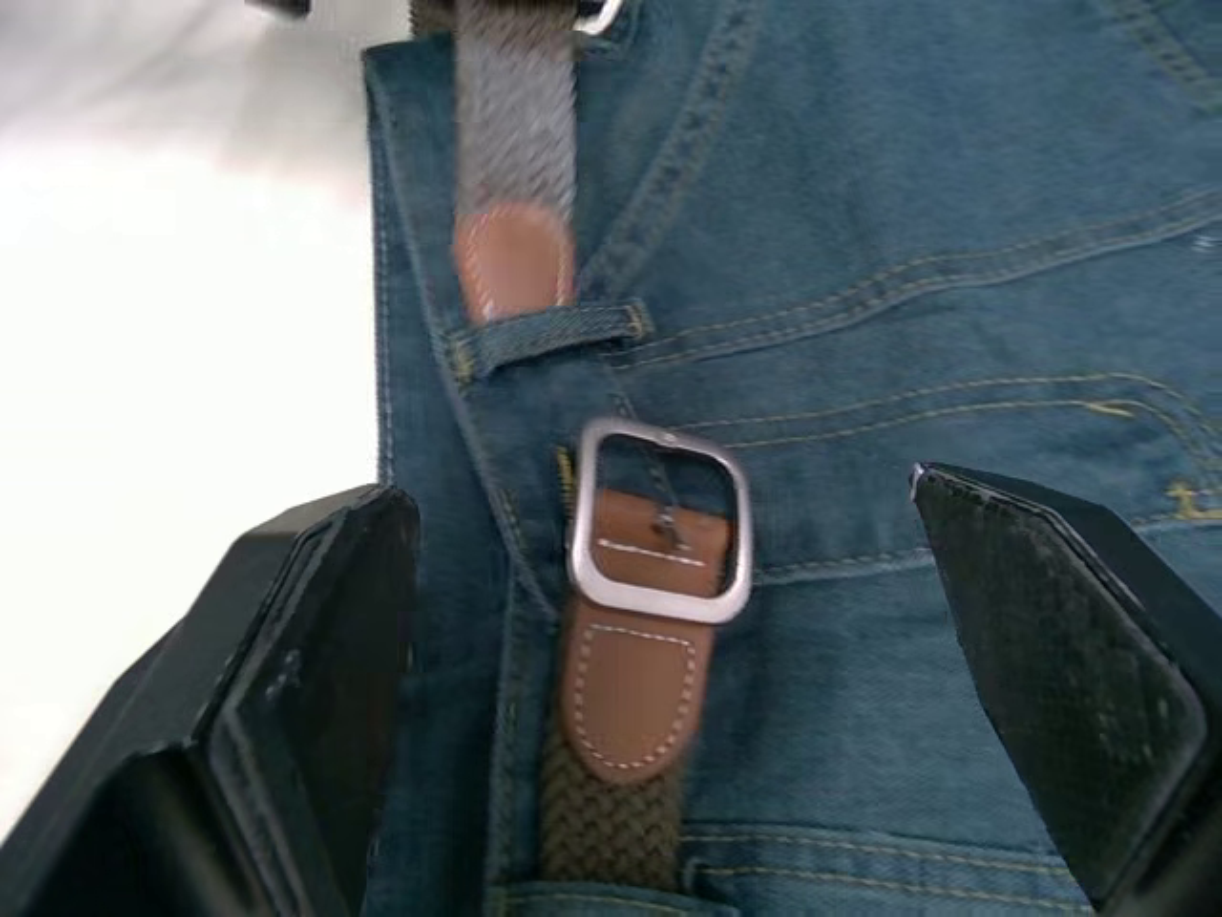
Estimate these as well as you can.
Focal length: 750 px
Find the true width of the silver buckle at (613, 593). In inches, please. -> 1.3
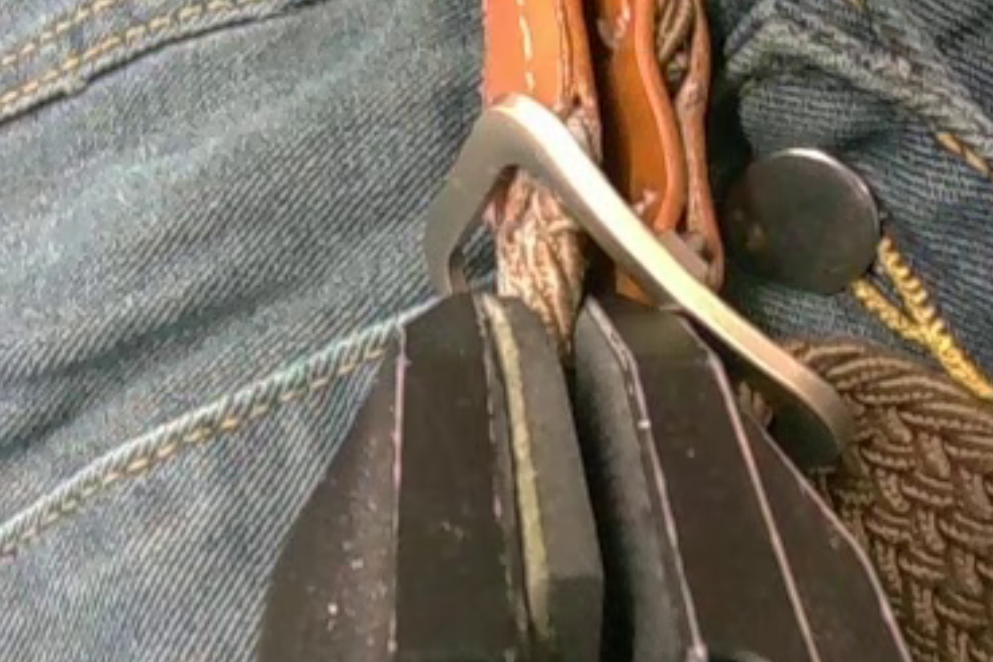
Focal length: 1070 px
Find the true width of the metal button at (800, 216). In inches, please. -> 0.6
